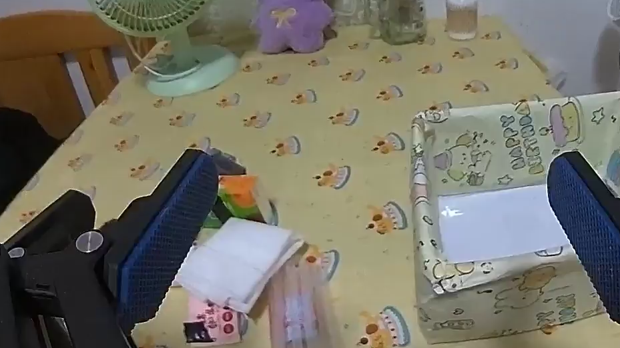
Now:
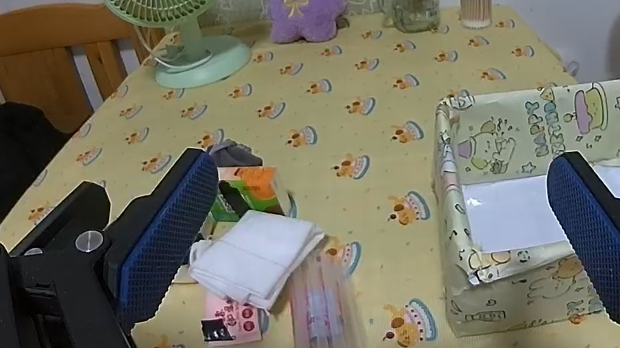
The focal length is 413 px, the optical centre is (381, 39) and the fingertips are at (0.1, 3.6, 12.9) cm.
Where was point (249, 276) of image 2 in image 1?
[231, 280]
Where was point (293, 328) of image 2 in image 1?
[270, 331]
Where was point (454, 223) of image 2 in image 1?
[421, 233]
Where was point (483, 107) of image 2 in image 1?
[458, 120]
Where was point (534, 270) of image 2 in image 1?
[498, 281]
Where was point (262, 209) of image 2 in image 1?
[244, 216]
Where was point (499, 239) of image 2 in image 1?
[473, 250]
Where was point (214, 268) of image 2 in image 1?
[198, 272]
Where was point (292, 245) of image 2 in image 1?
[272, 252]
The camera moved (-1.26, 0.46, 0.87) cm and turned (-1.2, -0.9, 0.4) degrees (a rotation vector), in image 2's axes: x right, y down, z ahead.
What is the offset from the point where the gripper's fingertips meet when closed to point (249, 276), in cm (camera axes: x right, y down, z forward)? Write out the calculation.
Same point in image 1: (231, 280)
Lens distortion: too large to triangulate
Estimated depth ≈ 23.5 cm
Right of the camera ≈ -8.9 cm
Down from the camera ≈ 16.0 cm
Offset = (right, down, depth) - fingertips = (-8.9, 16.0, 23.5) - (0.1, 3.6, 12.9) = (-9.0, 12.4, 10.6) cm
Would the fingertips close on that exact spot? no
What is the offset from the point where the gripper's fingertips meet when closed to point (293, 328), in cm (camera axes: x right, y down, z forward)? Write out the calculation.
Same point in image 1: (270, 331)
Lens distortion: too large to triangulate
Estimated depth ≈ 22.0 cm
Right of the camera ≈ -5.9 cm
Down from the camera ≈ 19.2 cm
Offset = (right, down, depth) - fingertips = (-5.9, 19.2, 22.0) - (0.1, 3.6, 12.9) = (-6.0, 15.6, 9.1) cm
Would the fingertips close on that exact spot? no
